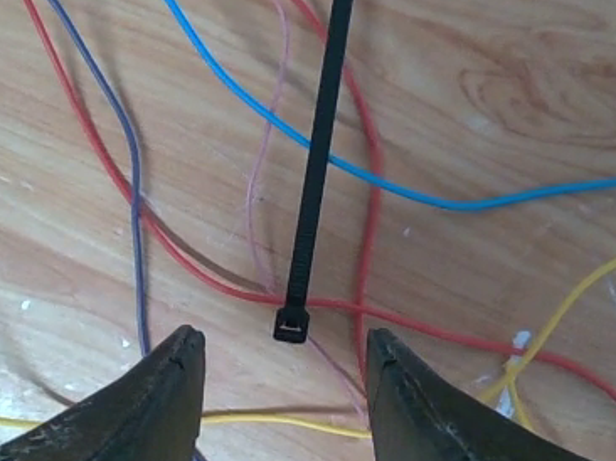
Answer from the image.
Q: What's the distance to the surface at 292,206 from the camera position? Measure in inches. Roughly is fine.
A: The camera is 7in from the surface at 292,206.
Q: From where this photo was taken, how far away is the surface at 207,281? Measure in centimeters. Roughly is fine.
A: I'd say 17cm.
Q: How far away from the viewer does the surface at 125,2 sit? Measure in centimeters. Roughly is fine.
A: About 17cm.
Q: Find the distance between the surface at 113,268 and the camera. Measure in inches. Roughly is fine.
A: 7in from the camera.
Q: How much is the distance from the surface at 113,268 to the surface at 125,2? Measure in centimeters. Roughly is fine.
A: Roughly 7cm.
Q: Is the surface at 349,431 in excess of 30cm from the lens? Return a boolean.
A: False
